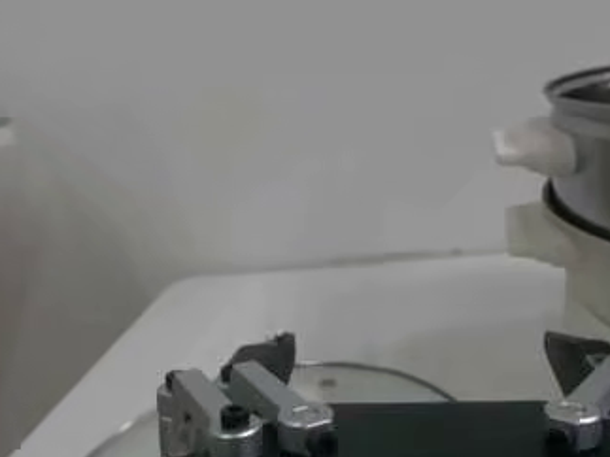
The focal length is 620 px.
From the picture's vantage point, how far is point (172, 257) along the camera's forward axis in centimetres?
79.3

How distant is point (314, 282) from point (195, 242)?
0.554 ft

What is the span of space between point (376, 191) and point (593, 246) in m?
0.402

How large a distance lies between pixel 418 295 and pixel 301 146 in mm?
219

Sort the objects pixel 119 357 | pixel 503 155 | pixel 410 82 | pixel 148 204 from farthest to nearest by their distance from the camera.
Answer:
pixel 148 204, pixel 410 82, pixel 119 357, pixel 503 155

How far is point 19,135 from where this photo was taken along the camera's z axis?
77.5 cm

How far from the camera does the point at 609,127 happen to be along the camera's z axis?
0.298 metres

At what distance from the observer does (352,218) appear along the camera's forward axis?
73.3cm

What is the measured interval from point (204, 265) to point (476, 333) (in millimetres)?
370

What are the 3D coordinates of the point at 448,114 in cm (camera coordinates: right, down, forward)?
(16.0, -12.7, 67.1)

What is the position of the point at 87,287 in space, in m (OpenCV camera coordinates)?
(-0.270, 0.074, 0.829)

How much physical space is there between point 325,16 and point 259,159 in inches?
7.06

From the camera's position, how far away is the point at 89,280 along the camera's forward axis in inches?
32.49

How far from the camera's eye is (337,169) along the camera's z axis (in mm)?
717

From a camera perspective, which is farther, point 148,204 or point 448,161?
point 148,204

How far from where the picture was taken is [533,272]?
0.643 metres

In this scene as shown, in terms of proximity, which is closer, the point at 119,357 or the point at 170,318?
the point at 119,357

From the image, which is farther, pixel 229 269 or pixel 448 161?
pixel 229 269

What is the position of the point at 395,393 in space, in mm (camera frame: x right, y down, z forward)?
(69, 124, 469)

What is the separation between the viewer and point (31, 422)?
917 millimetres

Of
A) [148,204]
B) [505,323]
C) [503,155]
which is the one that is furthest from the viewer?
[148,204]

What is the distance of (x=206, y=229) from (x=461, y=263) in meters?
0.308

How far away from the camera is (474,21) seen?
63.2 cm
